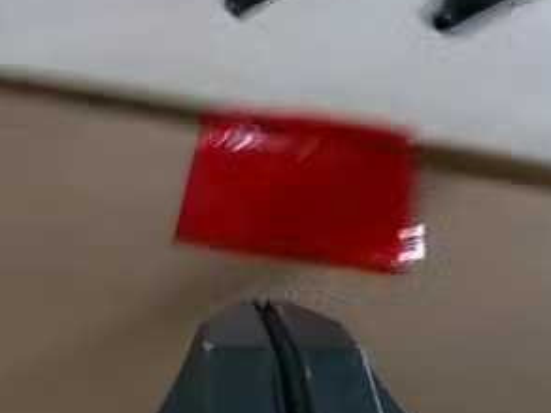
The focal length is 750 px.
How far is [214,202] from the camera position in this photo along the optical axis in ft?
0.475

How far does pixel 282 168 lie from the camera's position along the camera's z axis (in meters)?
0.154

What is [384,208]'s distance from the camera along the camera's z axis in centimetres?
14.8

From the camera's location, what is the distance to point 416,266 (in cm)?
13.8

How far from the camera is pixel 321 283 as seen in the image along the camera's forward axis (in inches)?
5.25

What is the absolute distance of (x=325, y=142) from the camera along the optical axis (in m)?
0.161

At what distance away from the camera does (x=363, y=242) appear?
0.141 metres
